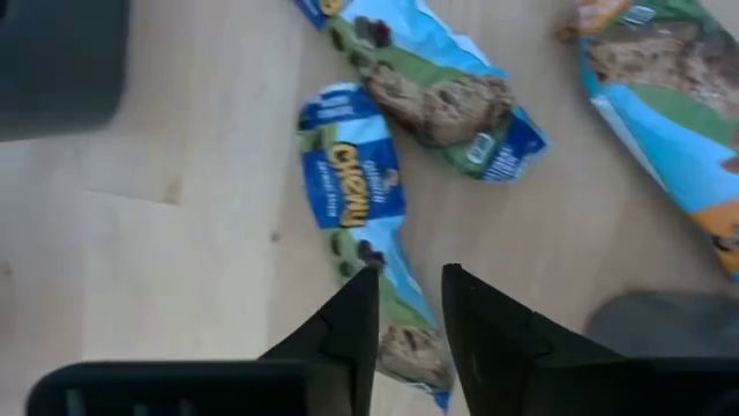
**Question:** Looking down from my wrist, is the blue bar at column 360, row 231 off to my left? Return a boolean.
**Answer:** True

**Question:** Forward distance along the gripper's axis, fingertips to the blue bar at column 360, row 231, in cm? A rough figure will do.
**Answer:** The blue bar at column 360, row 231 is 3 centimetres ahead.

